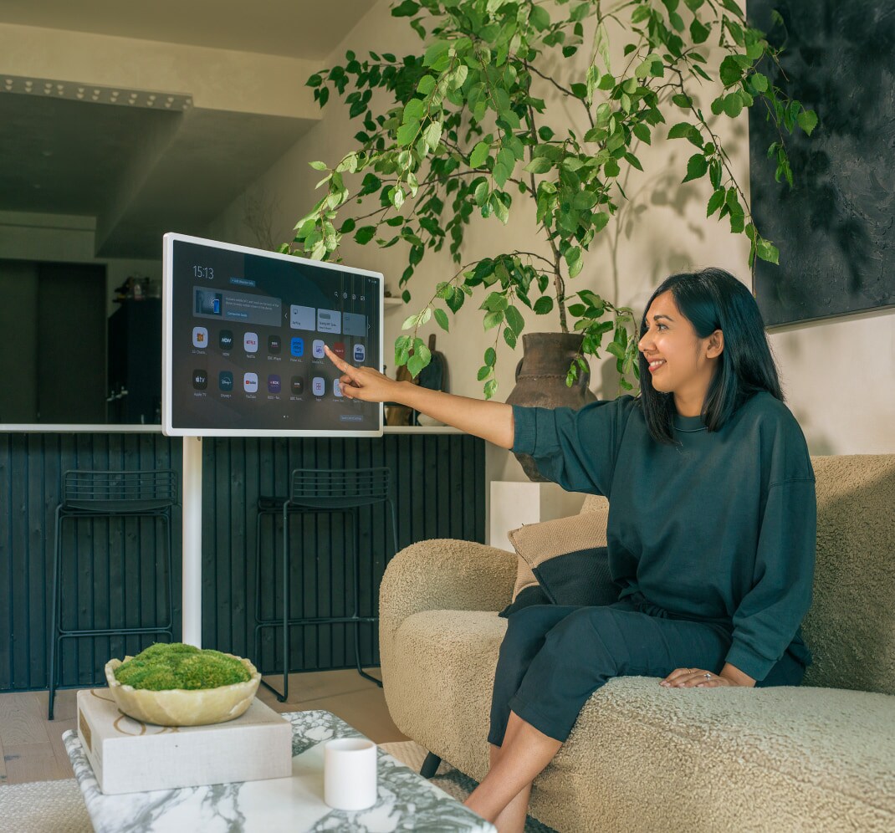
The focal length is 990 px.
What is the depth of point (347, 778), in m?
1.192
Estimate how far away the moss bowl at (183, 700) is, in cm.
129.7
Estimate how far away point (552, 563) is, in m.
2.270
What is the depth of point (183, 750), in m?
1.269
